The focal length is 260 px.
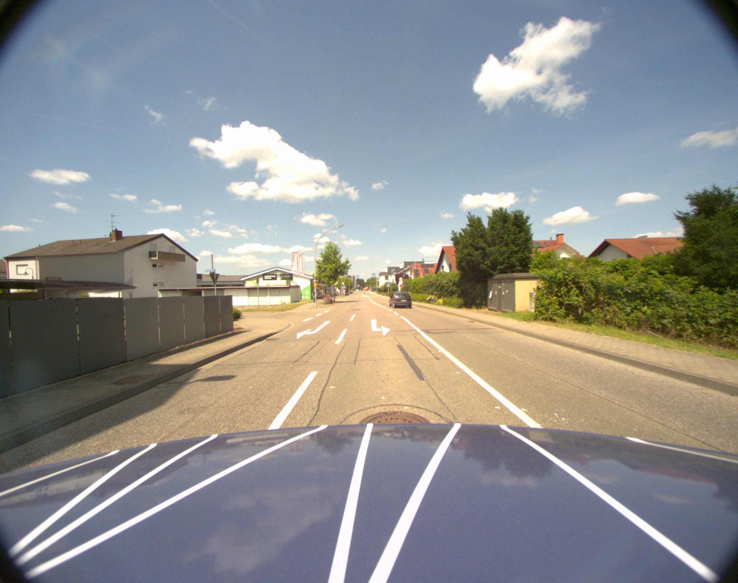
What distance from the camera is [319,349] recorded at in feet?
25.7

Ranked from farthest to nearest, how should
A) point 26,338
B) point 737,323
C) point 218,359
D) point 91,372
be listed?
point 737,323 > point 218,359 > point 91,372 > point 26,338

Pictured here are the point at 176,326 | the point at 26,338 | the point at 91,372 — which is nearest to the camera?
the point at 26,338

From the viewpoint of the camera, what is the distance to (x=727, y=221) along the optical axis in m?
10.9

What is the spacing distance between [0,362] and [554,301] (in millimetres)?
14089

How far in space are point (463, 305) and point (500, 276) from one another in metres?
4.75

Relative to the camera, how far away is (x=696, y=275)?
37.5ft

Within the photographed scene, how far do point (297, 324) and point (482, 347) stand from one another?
9.67 meters

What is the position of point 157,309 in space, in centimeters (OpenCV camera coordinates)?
(-545, 39, 664)

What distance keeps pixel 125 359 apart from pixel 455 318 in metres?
13.4

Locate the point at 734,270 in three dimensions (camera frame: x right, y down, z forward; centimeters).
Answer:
(1382, -91, 984)

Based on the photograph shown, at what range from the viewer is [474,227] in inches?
620

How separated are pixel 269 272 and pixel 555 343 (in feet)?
155

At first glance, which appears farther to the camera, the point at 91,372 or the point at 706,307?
the point at 706,307

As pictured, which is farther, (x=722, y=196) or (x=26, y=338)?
(x=722, y=196)

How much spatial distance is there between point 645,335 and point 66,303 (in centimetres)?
3023

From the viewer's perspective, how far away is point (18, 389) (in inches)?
158

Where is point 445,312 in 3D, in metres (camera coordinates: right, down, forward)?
(5.12, 1.20, 17.75)

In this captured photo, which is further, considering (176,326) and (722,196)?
(722,196)

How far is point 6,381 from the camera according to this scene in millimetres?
3869

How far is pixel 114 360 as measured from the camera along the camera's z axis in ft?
18.0

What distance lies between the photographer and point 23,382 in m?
4.08

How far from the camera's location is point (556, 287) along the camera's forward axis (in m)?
10.1
